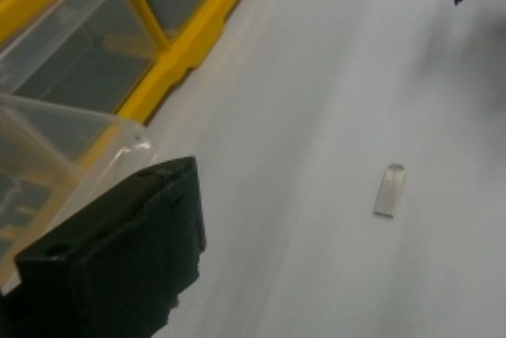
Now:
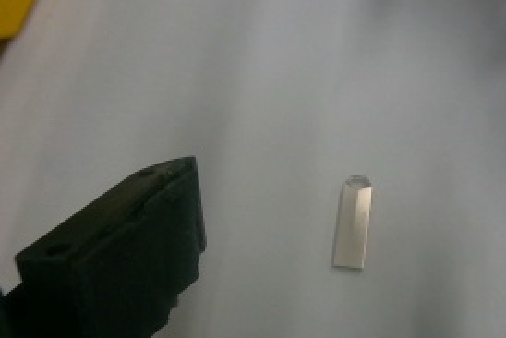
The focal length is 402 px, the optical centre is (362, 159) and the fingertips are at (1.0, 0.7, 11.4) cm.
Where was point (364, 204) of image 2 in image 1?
[399, 179]
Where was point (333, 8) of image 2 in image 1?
[392, 69]
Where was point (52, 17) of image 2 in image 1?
[218, 60]
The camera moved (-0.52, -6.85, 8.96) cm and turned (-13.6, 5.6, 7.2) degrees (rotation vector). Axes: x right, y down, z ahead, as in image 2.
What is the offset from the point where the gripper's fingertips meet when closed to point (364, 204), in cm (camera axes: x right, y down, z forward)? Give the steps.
In image 1: (399, 179)
Lens distortion: small
With the camera's turn undone = (399, 179) rotated by (13.6, -5.6, -7.2) degrees = (356, 81)
Disparity in y = 81 − 204 = -123 px
Pixels from centre = 81 − 159 = -78 px
Depth = (focal length × move down − pixels from centre × move ahead) / disparity = (402 × (-6.85) − (-78) × 8.96) / (-123) = (-2753.7 − (-698.88)) / (-123) = -2054.82 / (-123) = 16.7 cm
Right of the camera = (x − centre x) × depth / focal length = (364 − 362) × 16.7 / 402 = 0.1 cm
Down from the camera = (y − centre y) × depth / focal length = (204 − 159) × 16.7 / 402 = 1.9 cm
Offset = (right, down, depth) − fingertips = (0.1, 1.9, 16.7) − (1.0, 0.7, 11.4) = (-0.9, 1.2, 5.3) cm
Between the fingers? no
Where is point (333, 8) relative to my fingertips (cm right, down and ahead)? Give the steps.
In image 1: (392, 69)
Lens distortion: small
With the camera's turn undone = (392, 69) rotated by (13.6, -5.6, -7.2) degrees = (335, -39)
Disparity in y = -39 − 8 = -47 px
Pixels from centre = -39 − 159 = -198 px
Depth = (focal length × move down − pixels from centre × move ahead) / disparity = (402 × (-6.85) − (-198) × 8.96) / (-47) = (-2753.7 − (-1774.08)) / (-47) = -979.62 / (-47) = 20.8 cm
Right of the camera = (x − centre x) × depth / focal length = (333 − 362) × 20.8 / 402 = -1.5 cm
Down from the camera = (y − centre y) × depth / focal length = (8 − 159) × 20.8 / 402 = -7.8 cm
Offset = (right, down, depth) − fingertips = (-1.5, -7.8, 20.8) − (1.0, 0.7, 11.4) = (-2.5, -8.5, 9.4) cm
Between the fingers? no
